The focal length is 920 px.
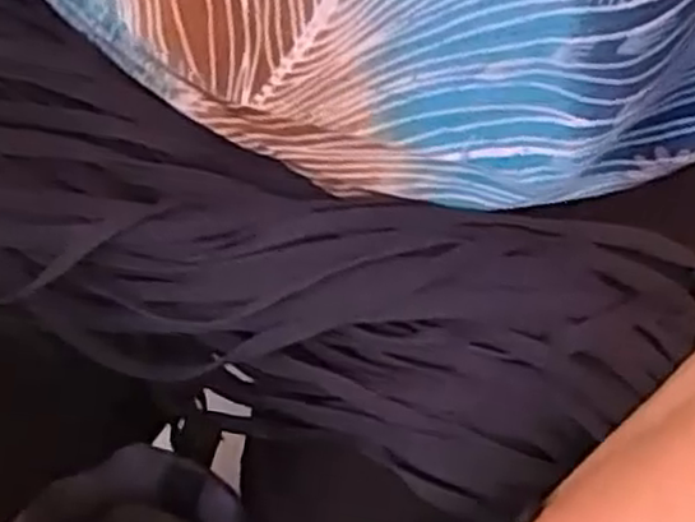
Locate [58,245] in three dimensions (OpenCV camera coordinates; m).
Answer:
(-0.100, -0.005, 0.313)

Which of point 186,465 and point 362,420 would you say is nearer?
point 362,420

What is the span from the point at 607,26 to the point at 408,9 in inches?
2.40

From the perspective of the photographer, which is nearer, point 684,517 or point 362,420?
point 684,517

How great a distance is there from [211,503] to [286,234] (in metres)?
0.12

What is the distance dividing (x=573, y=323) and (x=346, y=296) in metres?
0.07

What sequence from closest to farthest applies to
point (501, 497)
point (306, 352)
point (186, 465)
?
point (501, 497)
point (306, 352)
point (186, 465)

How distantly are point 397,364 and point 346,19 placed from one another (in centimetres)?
11.3

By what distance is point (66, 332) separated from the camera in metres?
0.33

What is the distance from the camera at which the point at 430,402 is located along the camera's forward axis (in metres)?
0.32

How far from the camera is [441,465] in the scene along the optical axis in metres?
0.31

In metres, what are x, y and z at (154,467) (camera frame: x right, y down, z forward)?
(-0.079, 0.085, 0.364)

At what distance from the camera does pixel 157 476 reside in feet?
1.20

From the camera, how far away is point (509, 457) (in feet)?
1.00

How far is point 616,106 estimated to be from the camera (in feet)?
0.88

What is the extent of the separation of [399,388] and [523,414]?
4.2cm

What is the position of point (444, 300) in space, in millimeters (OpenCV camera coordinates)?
(31, 14, 307)

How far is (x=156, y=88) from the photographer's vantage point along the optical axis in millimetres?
331

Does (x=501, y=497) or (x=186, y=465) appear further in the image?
(x=186, y=465)

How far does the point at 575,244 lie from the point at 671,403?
0.12 metres

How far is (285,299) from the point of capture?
312mm

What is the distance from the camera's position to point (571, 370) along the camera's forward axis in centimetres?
29.9

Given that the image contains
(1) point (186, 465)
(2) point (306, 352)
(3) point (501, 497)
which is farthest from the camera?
(1) point (186, 465)
